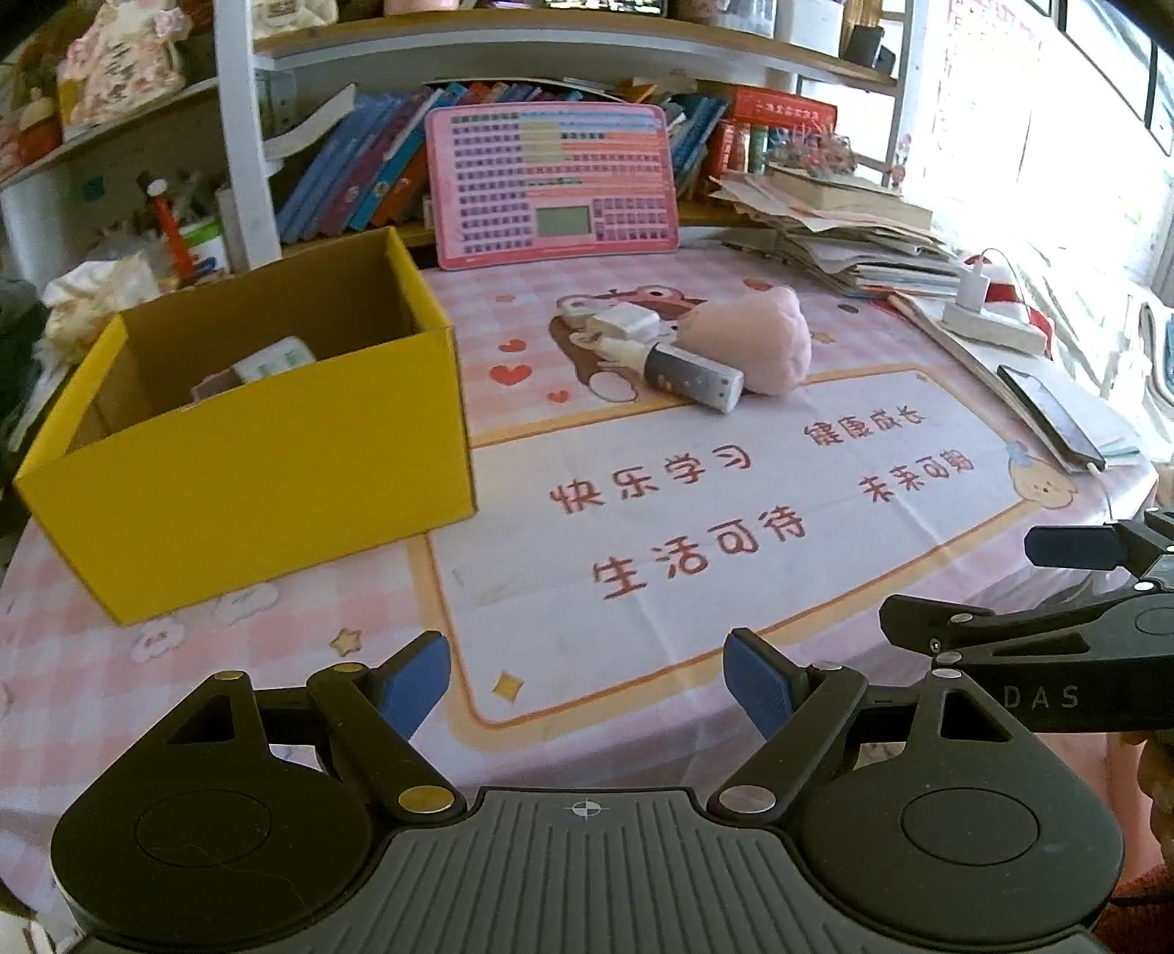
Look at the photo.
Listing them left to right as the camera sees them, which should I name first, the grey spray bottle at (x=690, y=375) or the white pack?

the white pack

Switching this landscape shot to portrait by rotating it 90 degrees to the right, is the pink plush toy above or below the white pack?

below

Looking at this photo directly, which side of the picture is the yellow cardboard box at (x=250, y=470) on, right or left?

left

